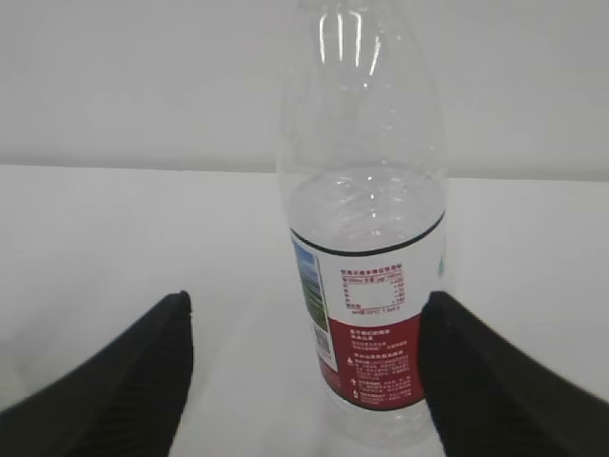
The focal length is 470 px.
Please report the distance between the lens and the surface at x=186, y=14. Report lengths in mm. It's 419 mm away.
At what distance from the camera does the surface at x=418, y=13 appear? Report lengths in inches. The surface at x=418, y=13 sits about 14.1 in away.
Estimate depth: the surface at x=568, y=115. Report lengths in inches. The depth is 14.7 in.
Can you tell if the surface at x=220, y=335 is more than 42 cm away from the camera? No.
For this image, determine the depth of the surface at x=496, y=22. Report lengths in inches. 13.7 in.
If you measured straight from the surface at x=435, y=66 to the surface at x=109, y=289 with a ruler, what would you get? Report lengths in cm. Close to 31.4 cm.
